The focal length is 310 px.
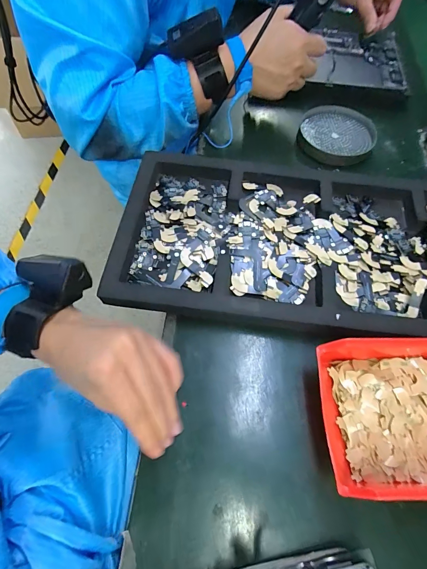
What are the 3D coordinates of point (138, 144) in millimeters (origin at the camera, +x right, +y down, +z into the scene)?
(-106, -198, 444)

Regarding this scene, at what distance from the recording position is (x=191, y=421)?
30.5 cm

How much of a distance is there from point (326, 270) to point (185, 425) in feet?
0.738

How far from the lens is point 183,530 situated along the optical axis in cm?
26.7

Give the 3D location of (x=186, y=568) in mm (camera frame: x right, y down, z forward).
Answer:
(-22, 232, 256)

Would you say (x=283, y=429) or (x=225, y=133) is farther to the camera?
(x=225, y=133)

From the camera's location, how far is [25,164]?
1398 millimetres

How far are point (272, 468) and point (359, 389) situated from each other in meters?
0.110

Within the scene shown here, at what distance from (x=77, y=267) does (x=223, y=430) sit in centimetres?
20.5

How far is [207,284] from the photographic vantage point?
35.0 cm

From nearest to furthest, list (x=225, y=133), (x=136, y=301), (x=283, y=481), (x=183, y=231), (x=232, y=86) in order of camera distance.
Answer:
(x=283, y=481) → (x=136, y=301) → (x=183, y=231) → (x=232, y=86) → (x=225, y=133)

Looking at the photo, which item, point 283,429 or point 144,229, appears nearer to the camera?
point 283,429

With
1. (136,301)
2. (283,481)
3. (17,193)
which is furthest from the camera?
(17,193)

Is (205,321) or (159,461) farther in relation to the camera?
(205,321)

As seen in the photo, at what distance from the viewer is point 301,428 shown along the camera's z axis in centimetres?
30.2

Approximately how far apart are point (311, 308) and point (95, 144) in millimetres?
370

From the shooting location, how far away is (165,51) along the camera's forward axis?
40.6 centimetres

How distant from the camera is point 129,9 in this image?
14.55 inches

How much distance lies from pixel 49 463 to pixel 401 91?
0.721 m

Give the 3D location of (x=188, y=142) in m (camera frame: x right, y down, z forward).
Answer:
(-0.040, -0.224, 0.493)

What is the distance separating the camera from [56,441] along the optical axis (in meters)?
0.373

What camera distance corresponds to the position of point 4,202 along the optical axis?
1.318 meters

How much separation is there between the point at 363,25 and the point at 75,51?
0.488 metres
